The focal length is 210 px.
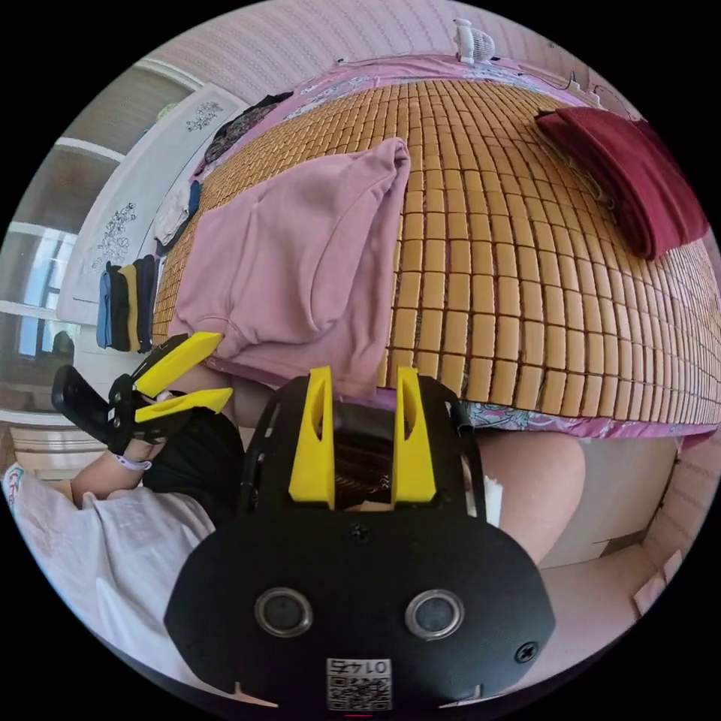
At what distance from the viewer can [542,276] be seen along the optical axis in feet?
0.538

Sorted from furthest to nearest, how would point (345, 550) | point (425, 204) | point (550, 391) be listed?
point (425, 204)
point (550, 391)
point (345, 550)

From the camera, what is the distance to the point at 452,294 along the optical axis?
7.92 inches

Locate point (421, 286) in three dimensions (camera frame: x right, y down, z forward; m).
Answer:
(0.065, -0.089, 0.215)

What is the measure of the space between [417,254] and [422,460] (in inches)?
8.81

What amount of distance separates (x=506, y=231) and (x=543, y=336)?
12.7 centimetres

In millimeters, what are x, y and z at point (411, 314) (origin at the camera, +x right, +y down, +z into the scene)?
(52, -57, 216)

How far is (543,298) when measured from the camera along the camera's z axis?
0.164 metres

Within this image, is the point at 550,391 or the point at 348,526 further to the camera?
the point at 550,391

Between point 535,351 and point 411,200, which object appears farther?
point 411,200

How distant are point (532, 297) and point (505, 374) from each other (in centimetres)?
8.7

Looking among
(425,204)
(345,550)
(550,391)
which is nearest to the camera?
(345,550)

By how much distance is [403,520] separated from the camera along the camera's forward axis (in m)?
0.046

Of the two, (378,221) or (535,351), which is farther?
(378,221)

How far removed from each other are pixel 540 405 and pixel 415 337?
0.490ft

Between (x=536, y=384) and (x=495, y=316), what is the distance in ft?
0.263

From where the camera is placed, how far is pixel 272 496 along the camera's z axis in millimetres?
56

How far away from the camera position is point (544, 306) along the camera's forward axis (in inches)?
6.43

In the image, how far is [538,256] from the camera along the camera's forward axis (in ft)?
0.544

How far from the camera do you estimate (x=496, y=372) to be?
18.2 centimetres

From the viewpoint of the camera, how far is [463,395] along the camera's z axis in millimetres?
195

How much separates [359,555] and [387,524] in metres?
0.011

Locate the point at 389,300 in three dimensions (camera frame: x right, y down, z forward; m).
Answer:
(0.030, -0.073, 0.222)
